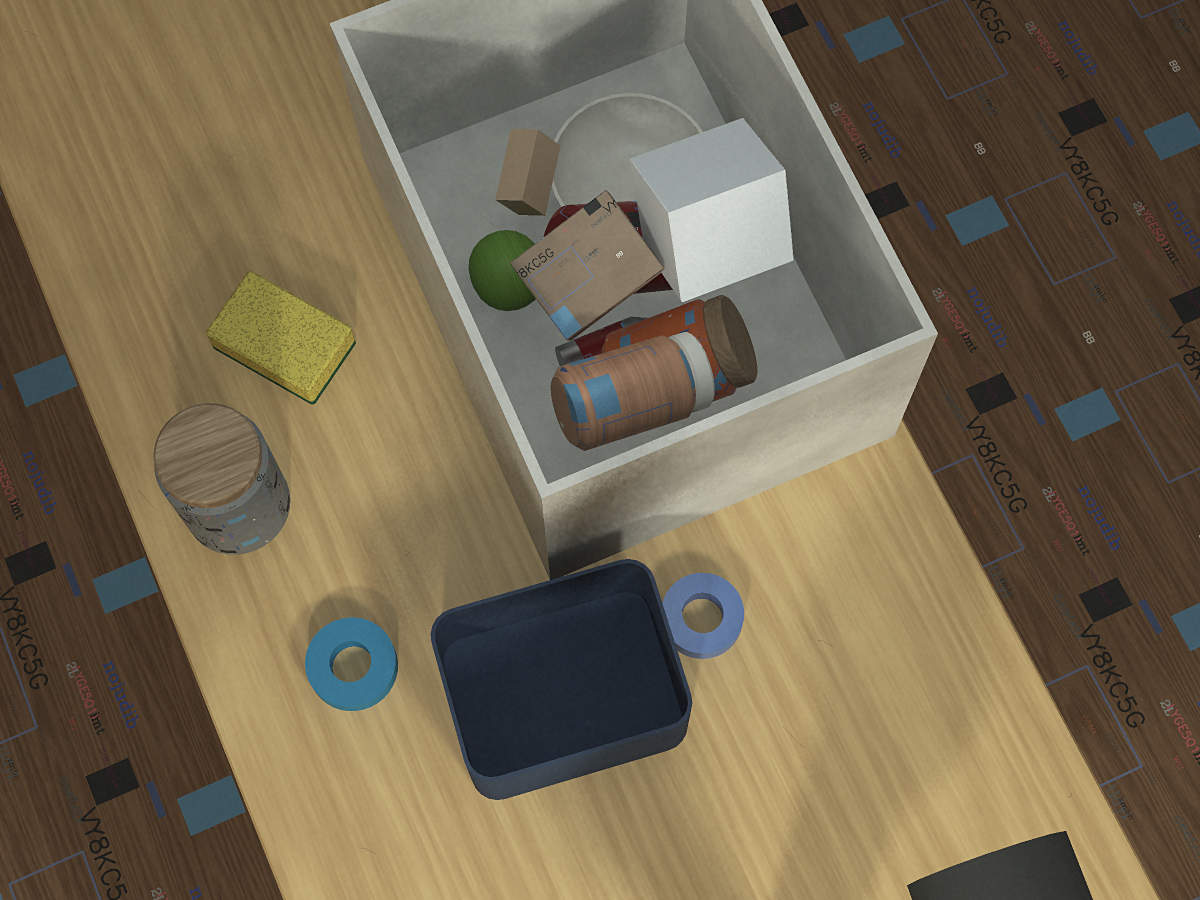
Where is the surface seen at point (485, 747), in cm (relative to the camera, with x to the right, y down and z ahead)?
(-8.7, 22.6, 150.0)

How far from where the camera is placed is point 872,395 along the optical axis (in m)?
1.45

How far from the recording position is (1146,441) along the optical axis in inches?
101.14

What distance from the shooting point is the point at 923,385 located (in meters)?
2.60

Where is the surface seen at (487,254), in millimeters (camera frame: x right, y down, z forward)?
(-89, -155, 1564)

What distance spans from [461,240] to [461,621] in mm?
341

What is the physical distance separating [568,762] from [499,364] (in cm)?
34.9

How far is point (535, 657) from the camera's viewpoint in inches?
59.94

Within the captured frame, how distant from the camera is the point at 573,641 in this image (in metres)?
1.53

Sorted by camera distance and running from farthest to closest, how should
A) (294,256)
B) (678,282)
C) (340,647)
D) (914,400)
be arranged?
(914,400) → (294,256) → (340,647) → (678,282)

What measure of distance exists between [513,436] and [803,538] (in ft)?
1.01

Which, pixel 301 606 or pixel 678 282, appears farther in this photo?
pixel 301 606

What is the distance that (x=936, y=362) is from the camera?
260.5 centimetres

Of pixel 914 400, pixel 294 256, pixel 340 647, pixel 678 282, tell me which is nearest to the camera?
pixel 678 282

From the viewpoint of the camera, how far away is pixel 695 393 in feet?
4.67

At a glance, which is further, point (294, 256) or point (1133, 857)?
point (294, 256)

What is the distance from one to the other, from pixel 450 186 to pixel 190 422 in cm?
33.6

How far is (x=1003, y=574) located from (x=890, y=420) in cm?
103.8

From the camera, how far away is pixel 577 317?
143.9 cm

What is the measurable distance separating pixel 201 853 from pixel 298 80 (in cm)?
110.4

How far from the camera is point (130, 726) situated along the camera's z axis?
8.052 ft

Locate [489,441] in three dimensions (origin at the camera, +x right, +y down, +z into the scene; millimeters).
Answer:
(-88, -7, 1574)
